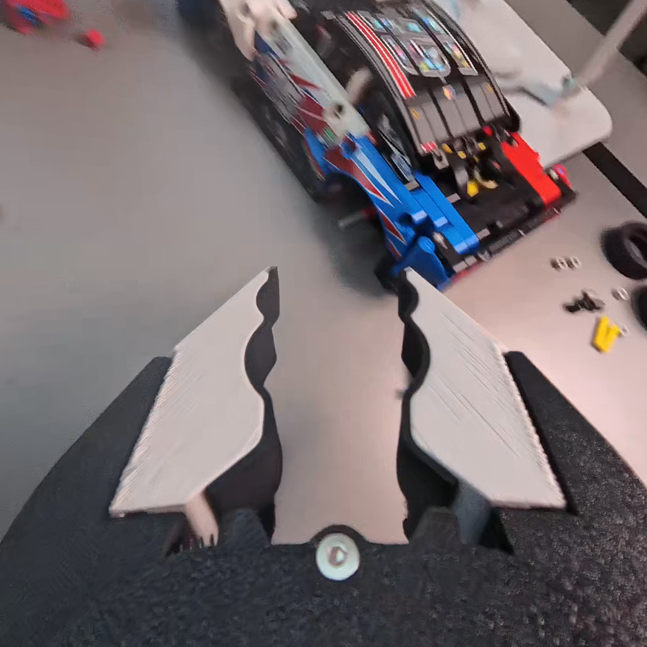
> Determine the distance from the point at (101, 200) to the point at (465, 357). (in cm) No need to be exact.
The distance is about 19 cm.
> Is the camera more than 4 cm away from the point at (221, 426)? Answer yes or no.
yes
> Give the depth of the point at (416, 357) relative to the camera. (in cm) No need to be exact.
10 cm from the camera.
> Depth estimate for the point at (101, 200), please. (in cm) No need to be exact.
The depth is 20 cm.
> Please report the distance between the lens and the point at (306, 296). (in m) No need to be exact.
About 0.20 m from the camera.
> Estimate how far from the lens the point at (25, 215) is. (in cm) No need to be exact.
It's roughly 19 cm from the lens.
